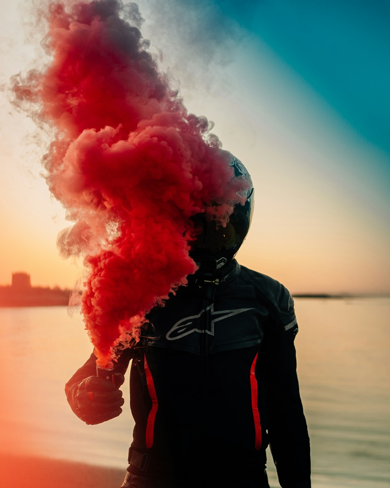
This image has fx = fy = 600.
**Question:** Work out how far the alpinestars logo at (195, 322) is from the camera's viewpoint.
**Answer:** Around 1.51 meters.

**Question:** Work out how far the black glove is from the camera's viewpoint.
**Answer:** Around 1.38 meters.

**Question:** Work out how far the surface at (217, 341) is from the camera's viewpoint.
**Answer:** Around 1.50 meters.

